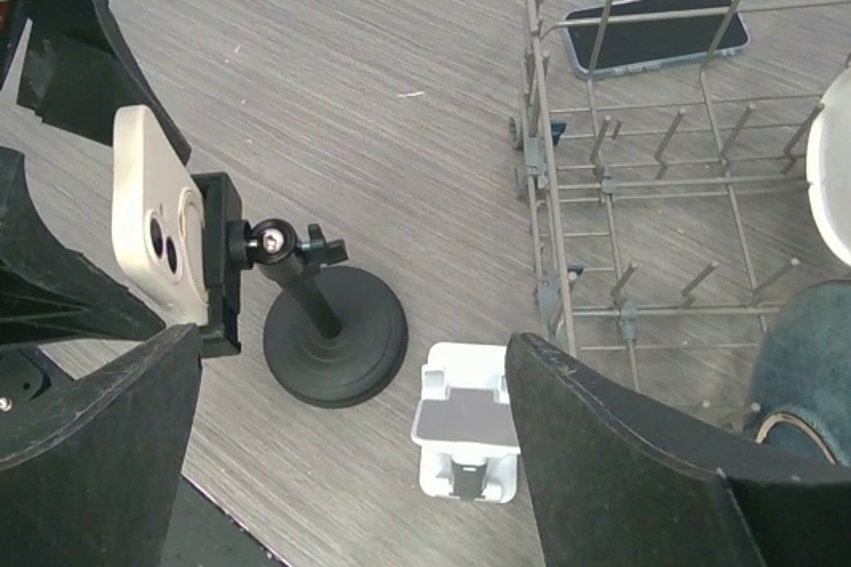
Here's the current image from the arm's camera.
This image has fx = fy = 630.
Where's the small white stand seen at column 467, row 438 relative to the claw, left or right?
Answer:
Right
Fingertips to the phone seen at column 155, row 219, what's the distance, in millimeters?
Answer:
129 millimeters
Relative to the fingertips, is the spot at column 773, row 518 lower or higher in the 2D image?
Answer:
Lower
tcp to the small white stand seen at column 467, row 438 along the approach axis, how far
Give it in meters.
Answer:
0.064 meters
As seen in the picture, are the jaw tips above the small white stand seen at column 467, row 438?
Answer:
Yes
